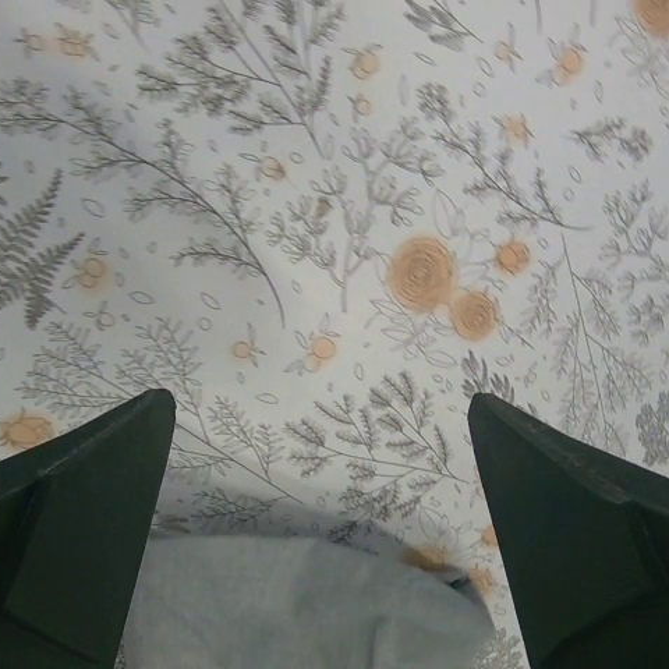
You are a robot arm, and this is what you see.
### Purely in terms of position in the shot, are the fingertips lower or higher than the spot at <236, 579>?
higher

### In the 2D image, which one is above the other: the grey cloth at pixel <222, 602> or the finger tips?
the finger tips

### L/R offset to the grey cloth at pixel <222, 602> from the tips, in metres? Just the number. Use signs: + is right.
-0.052

